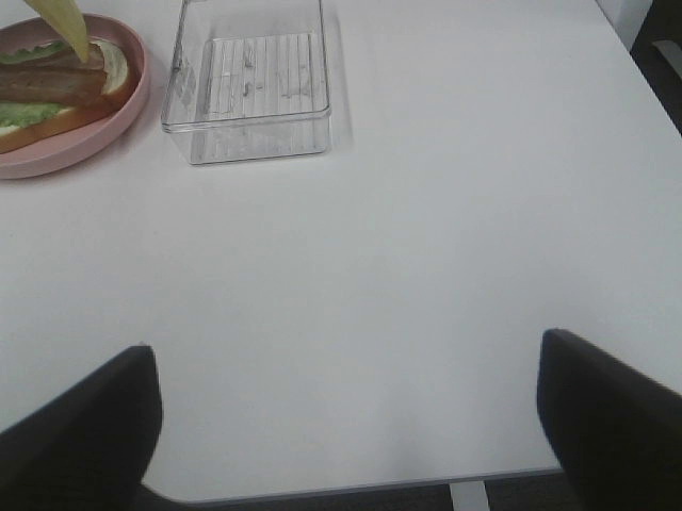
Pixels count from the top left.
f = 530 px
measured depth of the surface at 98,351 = 35.8 cm.
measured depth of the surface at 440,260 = 38.1 cm.
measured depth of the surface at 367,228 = 40.1 cm.
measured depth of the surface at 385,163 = 43.6 cm.
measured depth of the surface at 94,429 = 9.1 cm.
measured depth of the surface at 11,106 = 46.5 cm.
